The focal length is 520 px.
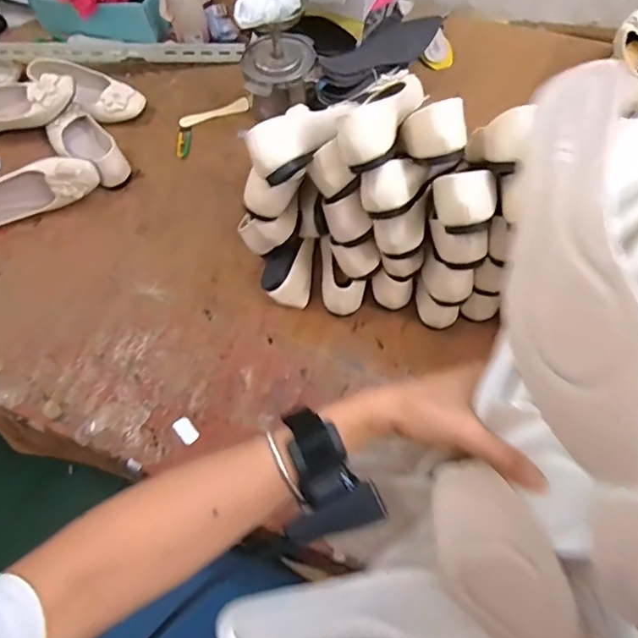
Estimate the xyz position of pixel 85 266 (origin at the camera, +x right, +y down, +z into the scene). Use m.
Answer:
(-0.400, -0.091, 0.878)

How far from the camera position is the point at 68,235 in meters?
0.908

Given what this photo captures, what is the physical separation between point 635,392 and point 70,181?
896mm

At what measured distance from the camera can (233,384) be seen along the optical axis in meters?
0.780

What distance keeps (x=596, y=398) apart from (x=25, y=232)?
96.0 cm

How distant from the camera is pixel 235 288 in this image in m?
0.851

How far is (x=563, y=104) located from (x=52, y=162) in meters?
0.842

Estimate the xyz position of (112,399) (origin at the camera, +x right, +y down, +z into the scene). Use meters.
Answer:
(-0.308, 0.119, 0.774)

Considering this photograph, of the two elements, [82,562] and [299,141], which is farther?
[299,141]

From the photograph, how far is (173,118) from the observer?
3.396 feet

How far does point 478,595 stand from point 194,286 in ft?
2.092

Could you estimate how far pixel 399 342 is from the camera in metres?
0.787

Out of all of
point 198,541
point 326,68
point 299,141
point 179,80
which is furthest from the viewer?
point 179,80

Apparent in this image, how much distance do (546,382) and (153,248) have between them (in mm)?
750

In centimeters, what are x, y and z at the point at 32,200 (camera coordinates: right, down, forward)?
(-51.4, -21.4, 91.8)

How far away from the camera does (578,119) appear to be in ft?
1.011

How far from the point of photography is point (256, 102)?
39.59 inches

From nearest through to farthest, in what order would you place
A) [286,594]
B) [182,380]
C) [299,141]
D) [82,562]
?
[82,562] → [286,594] → [299,141] → [182,380]

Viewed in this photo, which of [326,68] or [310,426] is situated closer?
[310,426]

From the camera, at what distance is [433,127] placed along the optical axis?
58.4cm

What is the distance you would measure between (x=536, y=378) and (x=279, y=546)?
0.550 m

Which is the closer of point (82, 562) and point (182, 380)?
point (82, 562)

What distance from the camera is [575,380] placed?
0.294 m
